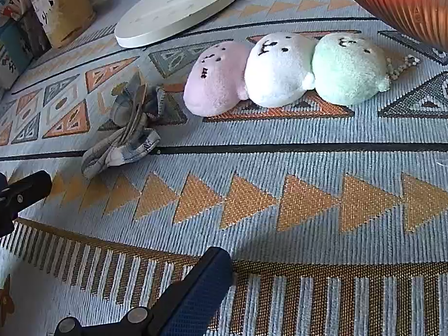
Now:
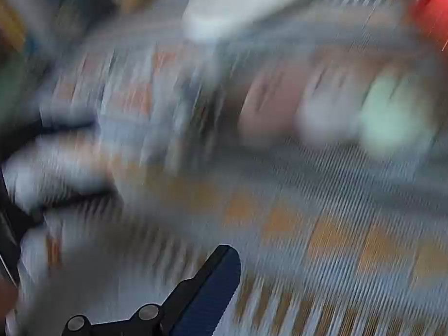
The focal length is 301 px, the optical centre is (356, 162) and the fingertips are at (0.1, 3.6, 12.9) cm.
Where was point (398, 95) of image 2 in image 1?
[345, 51]
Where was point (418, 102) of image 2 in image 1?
[366, 55]
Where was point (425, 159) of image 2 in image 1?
[385, 106]
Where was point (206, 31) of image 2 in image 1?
[138, 44]
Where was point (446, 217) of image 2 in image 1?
[422, 151]
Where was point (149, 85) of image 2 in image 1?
[84, 103]
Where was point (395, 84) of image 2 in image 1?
[340, 43]
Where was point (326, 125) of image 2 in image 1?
[277, 85]
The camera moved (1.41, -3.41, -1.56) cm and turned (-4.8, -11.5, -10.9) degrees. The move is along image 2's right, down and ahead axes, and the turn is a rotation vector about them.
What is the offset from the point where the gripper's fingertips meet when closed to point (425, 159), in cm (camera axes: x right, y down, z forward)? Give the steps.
Same point in image 1: (385, 106)
Lens distortion: small
Without the rotation = (385, 106) rotated by (4.8, 11.5, 10.9) degrees = (462, 89)
Disparity in y = 89 - 159 = -70 px
Pixels from centre = 89 - 162 = -73 px
Depth = (focal length * move down - pixels from centre * move ahead) / disparity = (301 * (-3.41) - (-73) * (-1.56)) / (-70) = (-1026.41 - 113.88) / (-70) = -1140.29 / (-70) = 16.3 cm
Right of the camera = (x - centre x) * depth / focal length = (425 - 356) * 16.3 / 301 = 3.7 cm
Down from the camera = (y - centre y) * depth / focal length = (159 - 162) * 16.3 / 301 = -0.2 cm
Offset = (right, down, depth) - fingertips = (3.7, -0.2, 16.3) - (0.1, 3.6, 12.9) = (3.6, -3.8, 3.4) cm
Is that point where the fingertips would close? no
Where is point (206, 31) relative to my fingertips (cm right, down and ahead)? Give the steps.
Same point in image 1: (138, 44)
Lens distortion: too large to triangulate
Depth by eye ~ 23.8 cm
Right of the camera ~ -14.1 cm
Down from the camera ~ -12.3 cm
Offset = (right, down, depth) - fingertips = (-14.1, -12.3, 23.8) - (0.1, 3.6, 12.9) = (-14.2, -15.9, 10.9) cm
Is that point where the fingertips would close? no
